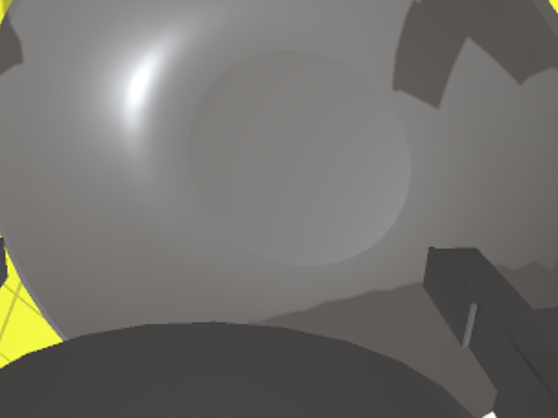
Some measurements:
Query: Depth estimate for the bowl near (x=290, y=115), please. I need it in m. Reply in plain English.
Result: The z-distance from the camera to the bowl near (x=290, y=115) is 0.189 m.
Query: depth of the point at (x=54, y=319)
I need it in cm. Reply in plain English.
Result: The depth of the point at (x=54, y=319) is 19.8 cm.
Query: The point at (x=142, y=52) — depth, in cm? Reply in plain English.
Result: In camera coordinates, the point at (x=142, y=52) has a depth of 18.5 cm.
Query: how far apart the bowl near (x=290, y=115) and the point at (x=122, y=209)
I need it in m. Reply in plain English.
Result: A string stretched from the bowl near (x=290, y=115) to the point at (x=122, y=209) would measure 0.070 m.
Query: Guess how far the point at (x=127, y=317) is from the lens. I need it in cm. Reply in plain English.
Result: The z-distance from the camera to the point at (x=127, y=317) is 21.3 cm.
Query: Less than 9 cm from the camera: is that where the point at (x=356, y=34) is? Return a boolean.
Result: False
